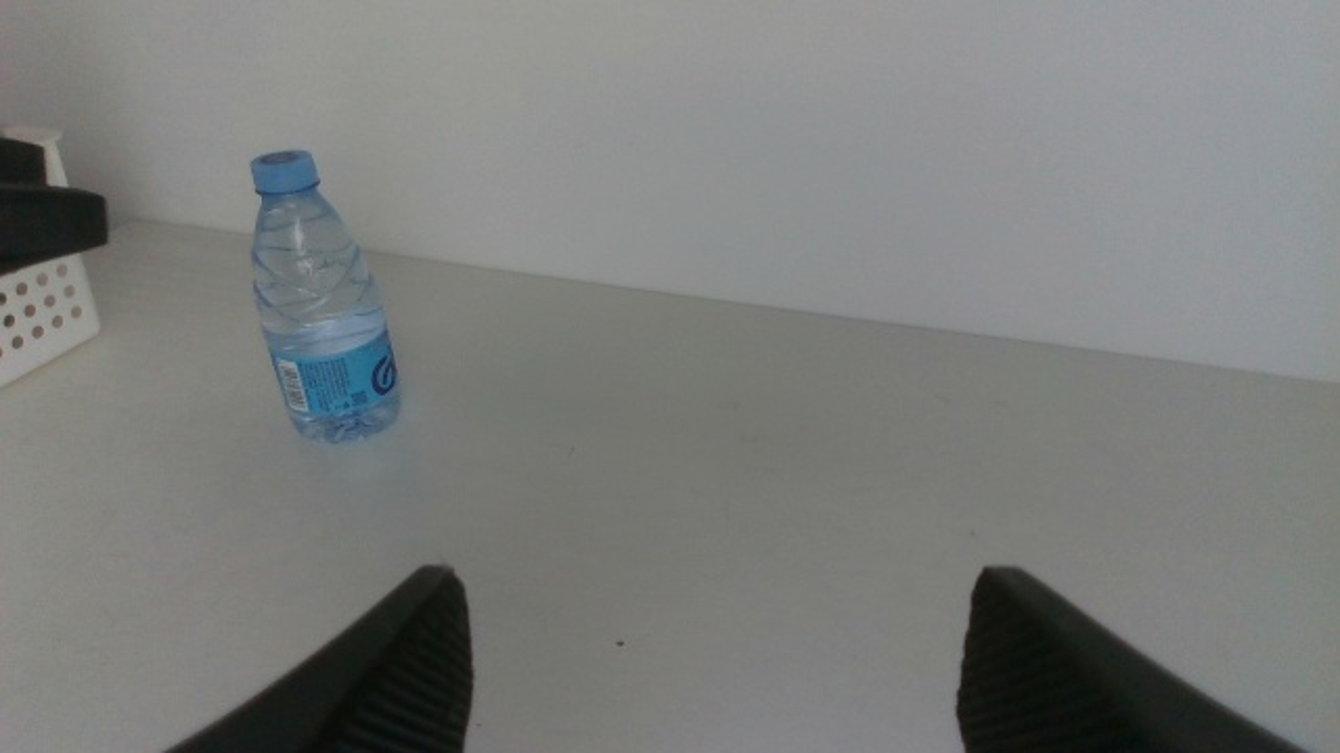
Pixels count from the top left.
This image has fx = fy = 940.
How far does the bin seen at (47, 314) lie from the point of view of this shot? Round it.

~26 inches

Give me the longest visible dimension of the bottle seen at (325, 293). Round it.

~7 inches

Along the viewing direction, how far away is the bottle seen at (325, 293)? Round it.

~20 inches

